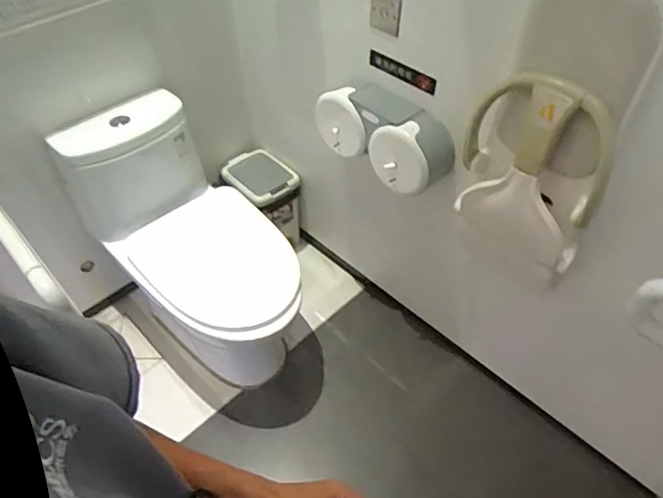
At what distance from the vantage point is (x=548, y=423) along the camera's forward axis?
147.0cm

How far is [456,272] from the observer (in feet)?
5.221

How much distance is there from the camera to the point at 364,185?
6.146 feet

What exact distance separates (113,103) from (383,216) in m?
0.966

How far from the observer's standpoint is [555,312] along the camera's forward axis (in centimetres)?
134.2

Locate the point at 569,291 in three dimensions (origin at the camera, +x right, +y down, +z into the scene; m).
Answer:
(0.602, 0.108, 1.276)

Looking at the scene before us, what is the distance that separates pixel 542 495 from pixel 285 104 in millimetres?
1482

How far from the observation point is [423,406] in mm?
1582

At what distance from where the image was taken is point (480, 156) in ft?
3.597

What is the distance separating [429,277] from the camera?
5.645 ft

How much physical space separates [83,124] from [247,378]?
0.899 m

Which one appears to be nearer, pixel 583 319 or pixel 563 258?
pixel 563 258

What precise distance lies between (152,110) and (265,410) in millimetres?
963

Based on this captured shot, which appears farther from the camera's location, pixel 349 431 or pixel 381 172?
pixel 349 431

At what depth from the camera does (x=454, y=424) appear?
152.2 cm

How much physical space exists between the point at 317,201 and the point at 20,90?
105.7 centimetres

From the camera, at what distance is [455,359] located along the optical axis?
1.685 metres

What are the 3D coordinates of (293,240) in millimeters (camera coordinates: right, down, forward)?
(-158, -33, 2087)

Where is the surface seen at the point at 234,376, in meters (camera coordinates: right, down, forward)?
(-0.318, 0.419, 1.662)

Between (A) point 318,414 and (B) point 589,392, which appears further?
(A) point 318,414

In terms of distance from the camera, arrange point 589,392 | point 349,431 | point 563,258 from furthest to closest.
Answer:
point 349,431, point 589,392, point 563,258

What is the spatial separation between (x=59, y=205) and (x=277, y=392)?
902 millimetres

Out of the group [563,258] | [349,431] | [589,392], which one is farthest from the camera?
[349,431]
